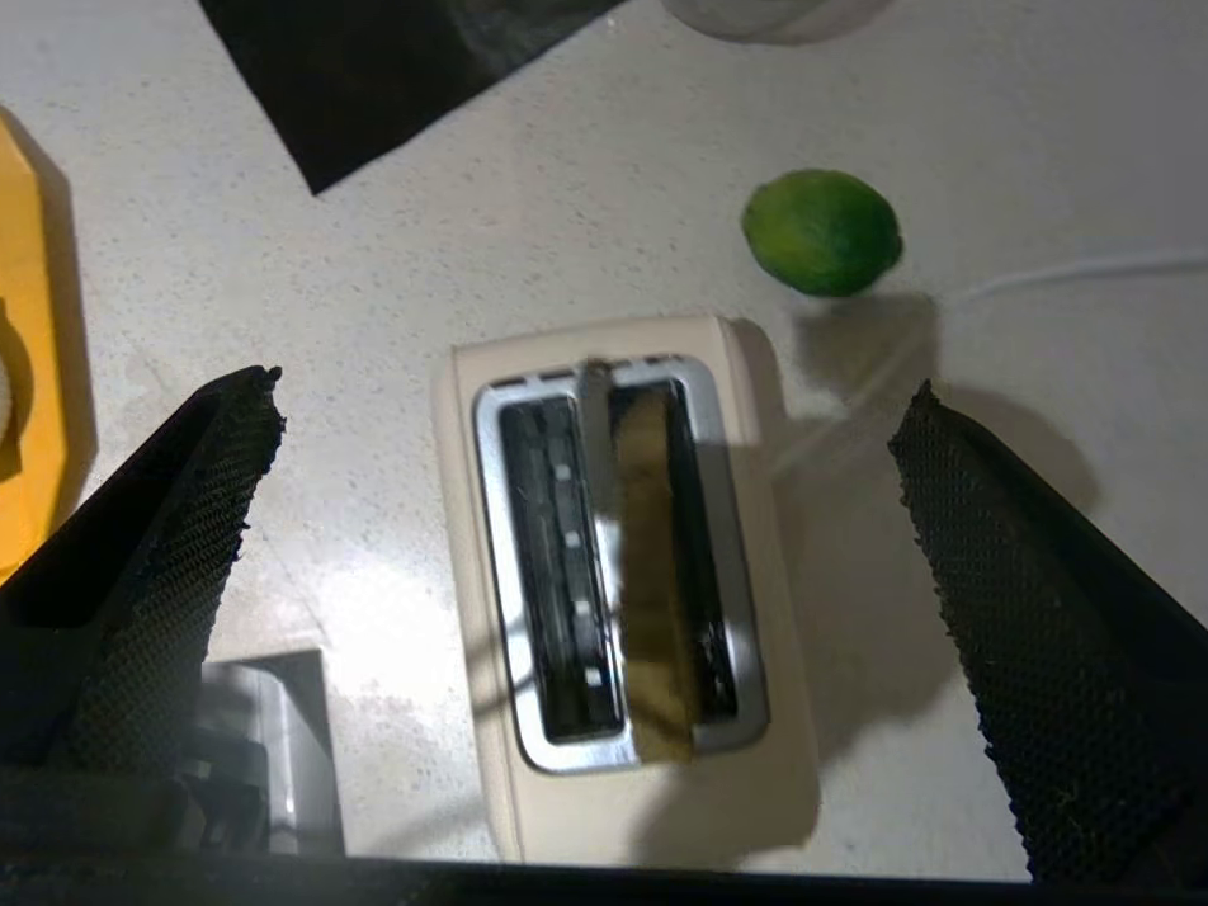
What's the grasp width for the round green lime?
7.7 centimeters

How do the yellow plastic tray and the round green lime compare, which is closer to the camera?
the round green lime

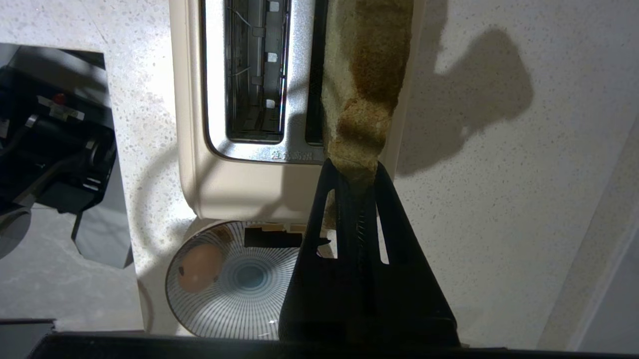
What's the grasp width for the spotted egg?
4.1 centimeters

